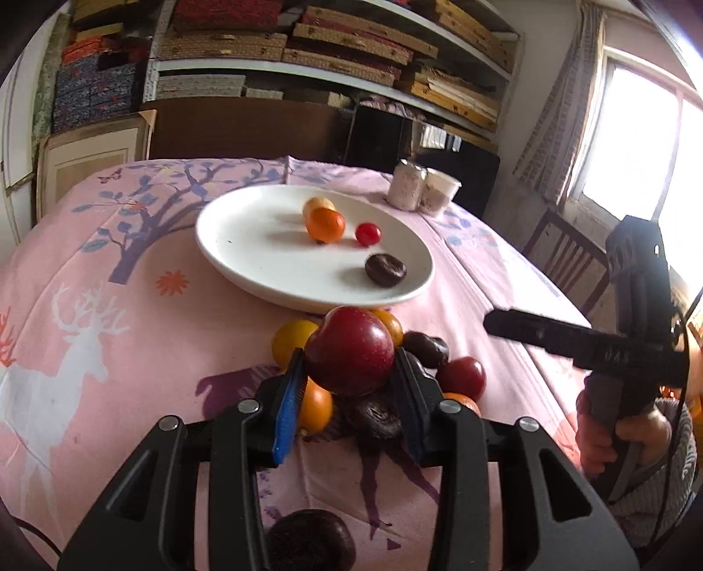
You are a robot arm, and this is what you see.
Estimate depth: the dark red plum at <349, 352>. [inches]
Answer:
3.8 in.
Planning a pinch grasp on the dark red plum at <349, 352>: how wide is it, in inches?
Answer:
1.4 in.
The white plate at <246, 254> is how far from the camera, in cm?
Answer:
25.5 cm.
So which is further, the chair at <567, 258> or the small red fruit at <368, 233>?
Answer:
The chair.
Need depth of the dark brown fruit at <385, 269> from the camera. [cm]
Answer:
25.7 cm.
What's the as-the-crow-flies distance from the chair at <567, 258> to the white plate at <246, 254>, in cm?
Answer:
98.9 cm.
